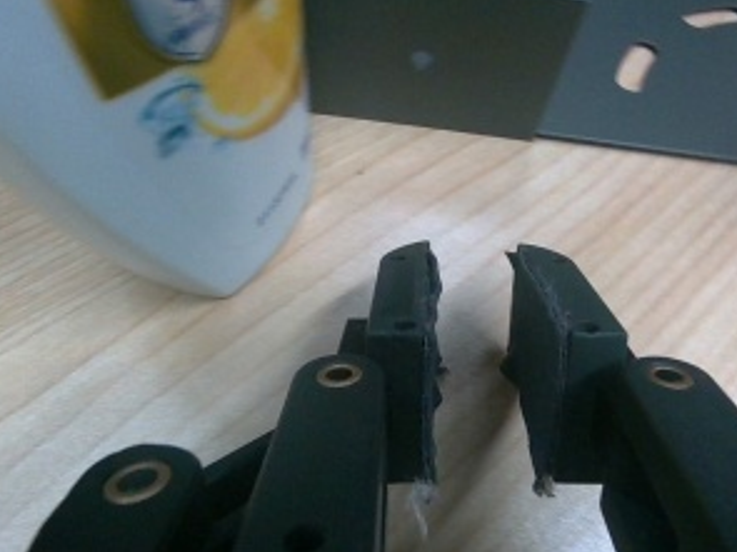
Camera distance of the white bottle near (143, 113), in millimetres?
70 millimetres
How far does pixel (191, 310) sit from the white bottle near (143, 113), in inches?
2.0 inches
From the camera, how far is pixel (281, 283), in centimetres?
11.7 centimetres
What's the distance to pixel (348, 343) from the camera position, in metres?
0.087 metres
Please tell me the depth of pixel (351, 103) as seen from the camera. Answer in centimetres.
13.7 centimetres
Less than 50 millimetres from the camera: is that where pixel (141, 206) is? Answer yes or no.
no
